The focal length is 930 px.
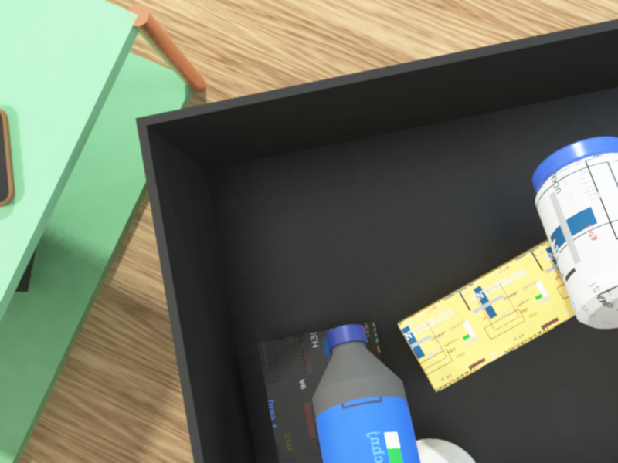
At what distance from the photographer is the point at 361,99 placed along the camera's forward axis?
73.2cm

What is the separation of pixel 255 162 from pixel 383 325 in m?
0.20

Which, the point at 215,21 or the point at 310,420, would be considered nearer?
the point at 310,420

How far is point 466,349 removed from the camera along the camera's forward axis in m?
0.71

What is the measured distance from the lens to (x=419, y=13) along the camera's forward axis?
2.947 feet

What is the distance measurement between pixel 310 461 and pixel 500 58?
37.1cm

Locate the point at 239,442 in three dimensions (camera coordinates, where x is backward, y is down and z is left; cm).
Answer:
(-80.8, 18.3, 6.0)

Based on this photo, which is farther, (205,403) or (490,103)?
(490,103)

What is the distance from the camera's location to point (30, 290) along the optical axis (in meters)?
0.89

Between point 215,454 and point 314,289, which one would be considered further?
point 314,289

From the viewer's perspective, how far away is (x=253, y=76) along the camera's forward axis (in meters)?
0.91

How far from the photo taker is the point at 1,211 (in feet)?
2.28

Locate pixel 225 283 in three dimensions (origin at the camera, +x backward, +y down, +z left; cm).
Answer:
(-89.0, 5.0, 7.9)

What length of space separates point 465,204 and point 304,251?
0.16 metres

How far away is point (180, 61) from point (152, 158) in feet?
0.51

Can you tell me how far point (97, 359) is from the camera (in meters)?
0.90

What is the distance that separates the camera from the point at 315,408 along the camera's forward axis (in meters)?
0.68
